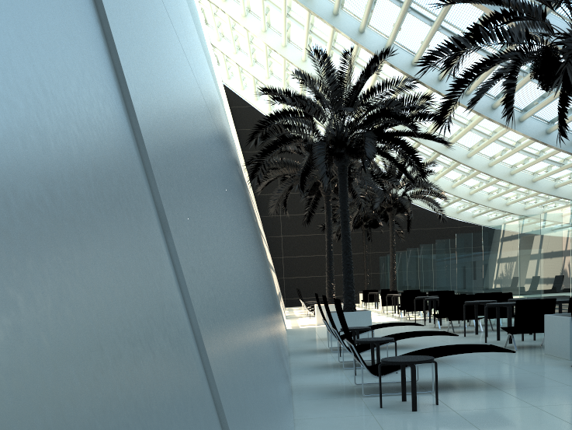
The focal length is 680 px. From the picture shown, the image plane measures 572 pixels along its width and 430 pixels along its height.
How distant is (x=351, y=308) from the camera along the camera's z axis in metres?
16.1

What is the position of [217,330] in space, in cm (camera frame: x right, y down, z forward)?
(-24, 39, 233)

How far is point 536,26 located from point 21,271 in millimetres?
12539

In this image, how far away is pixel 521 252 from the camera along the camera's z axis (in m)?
15.7

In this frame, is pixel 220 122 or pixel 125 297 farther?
pixel 220 122

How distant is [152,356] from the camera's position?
1293 millimetres

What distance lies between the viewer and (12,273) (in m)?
0.75

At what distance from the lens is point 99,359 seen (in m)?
0.95

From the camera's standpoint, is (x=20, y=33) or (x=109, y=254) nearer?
(x=20, y=33)

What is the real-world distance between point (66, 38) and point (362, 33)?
22220 millimetres

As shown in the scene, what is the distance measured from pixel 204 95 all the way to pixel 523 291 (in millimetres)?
10735

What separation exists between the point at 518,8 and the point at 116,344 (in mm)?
10830

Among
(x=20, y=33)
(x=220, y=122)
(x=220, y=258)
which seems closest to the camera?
(x=20, y=33)

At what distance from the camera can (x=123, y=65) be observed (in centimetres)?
200

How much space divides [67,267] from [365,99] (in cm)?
1607

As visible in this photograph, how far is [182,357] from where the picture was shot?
1613mm

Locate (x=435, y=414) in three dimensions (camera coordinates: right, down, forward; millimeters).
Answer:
(1478, 1927, 6403)

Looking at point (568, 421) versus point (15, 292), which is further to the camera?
point (568, 421)

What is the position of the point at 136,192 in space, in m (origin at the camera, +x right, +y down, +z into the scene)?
(-0.36, -0.05, 1.69)

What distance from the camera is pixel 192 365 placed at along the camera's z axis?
1710 millimetres

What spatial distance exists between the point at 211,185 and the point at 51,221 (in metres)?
3.38

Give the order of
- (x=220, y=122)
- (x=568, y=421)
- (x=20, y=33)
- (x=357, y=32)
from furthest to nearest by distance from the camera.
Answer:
(x=357, y=32) > (x=220, y=122) > (x=568, y=421) > (x=20, y=33)
